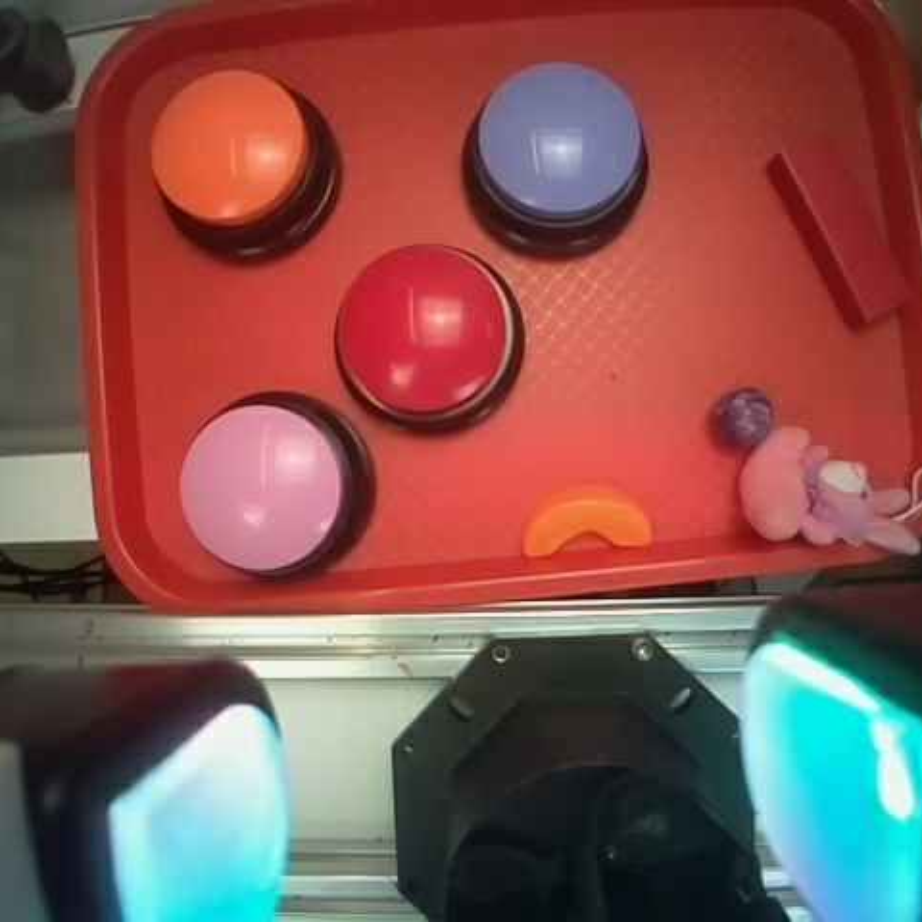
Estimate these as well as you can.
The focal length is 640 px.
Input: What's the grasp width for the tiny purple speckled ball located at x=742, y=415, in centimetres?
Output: Around 2.6 centimetres, I'd say.
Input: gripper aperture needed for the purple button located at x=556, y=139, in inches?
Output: Somewhere near 2.9 inches.
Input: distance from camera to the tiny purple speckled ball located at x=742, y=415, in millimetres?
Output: Roughly 278 millimetres from the viewpoint.
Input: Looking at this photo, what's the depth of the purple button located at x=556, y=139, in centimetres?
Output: The purple button located at x=556, y=139 sits about 26.9 centimetres away.
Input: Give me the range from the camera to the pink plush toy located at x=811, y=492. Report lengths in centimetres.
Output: Depth: 27.6 centimetres.
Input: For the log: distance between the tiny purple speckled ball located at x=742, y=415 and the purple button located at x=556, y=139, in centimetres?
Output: ~14.5 centimetres
